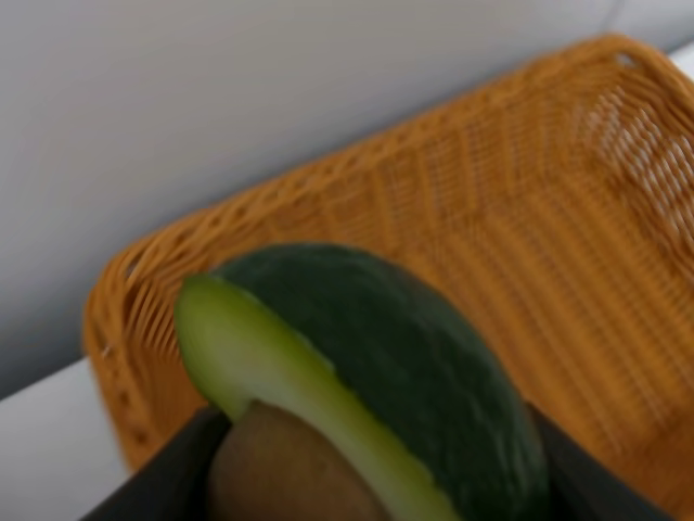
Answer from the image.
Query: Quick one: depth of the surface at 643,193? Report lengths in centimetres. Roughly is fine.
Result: 35 cm
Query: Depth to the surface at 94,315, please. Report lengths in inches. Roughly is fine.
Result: 10 in
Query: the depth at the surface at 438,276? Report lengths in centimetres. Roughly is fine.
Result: 33 cm
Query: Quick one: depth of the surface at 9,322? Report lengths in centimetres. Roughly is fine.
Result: 32 cm
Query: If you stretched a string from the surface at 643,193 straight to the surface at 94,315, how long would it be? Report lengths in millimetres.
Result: 274 mm
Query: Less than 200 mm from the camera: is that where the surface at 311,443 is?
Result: yes
